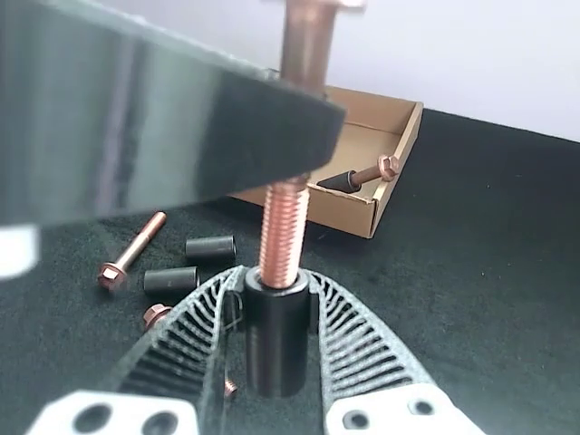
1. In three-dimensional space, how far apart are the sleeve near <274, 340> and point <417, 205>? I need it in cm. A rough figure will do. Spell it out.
Twenty-five centimetres
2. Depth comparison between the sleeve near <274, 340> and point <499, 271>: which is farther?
Point <499, 271>
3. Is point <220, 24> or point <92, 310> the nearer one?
Point <92, 310>
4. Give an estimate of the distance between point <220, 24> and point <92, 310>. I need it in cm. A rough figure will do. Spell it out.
Thirty-nine centimetres
